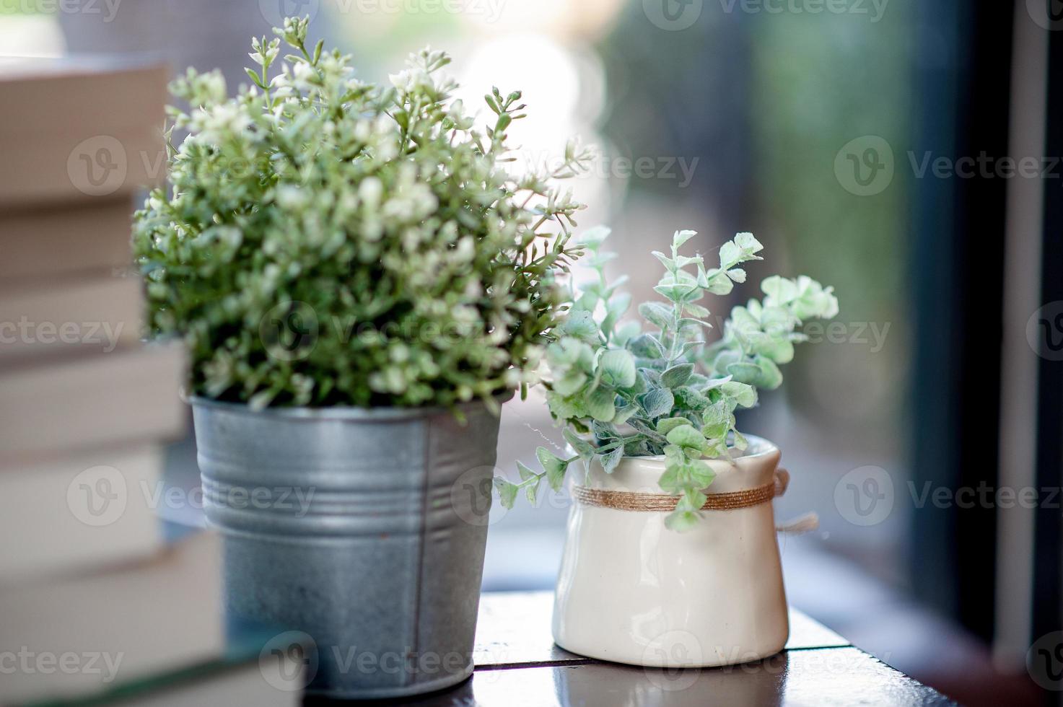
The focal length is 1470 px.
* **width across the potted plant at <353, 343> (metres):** 0.15
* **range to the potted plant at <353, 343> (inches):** 21
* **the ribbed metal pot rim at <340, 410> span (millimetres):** 121
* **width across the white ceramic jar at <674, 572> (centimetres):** 9
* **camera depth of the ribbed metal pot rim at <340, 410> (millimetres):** 544
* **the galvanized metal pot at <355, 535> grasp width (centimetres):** 12
